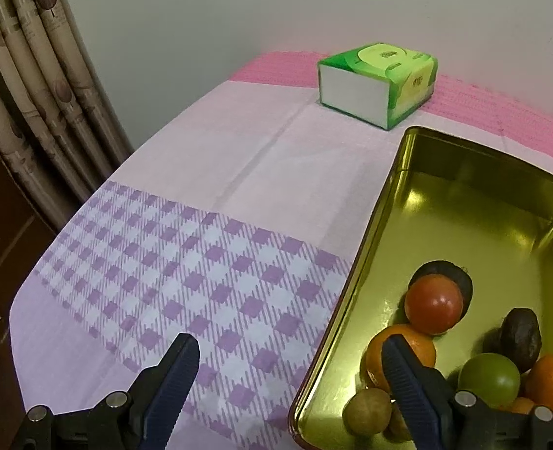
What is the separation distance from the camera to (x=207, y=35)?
554mm

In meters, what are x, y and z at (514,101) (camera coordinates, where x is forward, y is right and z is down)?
(0.340, 0.371, -0.211)

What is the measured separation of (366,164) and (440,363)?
18.4cm

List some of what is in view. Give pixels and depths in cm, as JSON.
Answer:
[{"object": "gold rectangular toffee tin", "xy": [532, 201], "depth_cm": 19.5}]

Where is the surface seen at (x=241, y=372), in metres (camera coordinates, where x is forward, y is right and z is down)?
(0.161, -0.022, 0.085)

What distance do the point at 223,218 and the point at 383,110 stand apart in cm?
19.9

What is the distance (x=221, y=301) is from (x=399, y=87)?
0.863ft

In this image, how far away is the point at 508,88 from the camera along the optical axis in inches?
13.29

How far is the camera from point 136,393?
2.74 inches

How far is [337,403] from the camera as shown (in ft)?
0.461

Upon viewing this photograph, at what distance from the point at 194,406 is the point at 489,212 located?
267mm

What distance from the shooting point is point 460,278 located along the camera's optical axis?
0.145 metres

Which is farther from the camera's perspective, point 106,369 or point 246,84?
point 246,84

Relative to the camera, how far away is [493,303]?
0.529ft

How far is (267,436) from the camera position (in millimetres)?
134

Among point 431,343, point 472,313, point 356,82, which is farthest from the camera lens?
point 356,82

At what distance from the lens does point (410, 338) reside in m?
0.132
